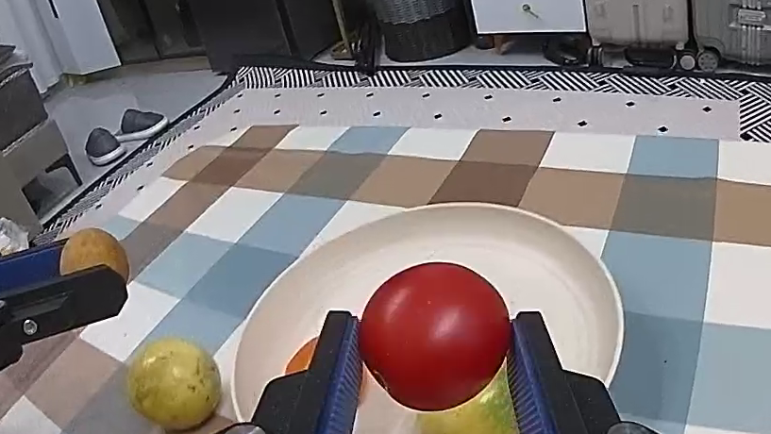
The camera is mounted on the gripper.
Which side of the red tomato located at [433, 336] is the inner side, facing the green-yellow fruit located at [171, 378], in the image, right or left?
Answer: left
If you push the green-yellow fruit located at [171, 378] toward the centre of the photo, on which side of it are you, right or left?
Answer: left
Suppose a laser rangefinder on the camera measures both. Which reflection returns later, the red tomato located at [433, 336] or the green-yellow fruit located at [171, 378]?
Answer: the green-yellow fruit
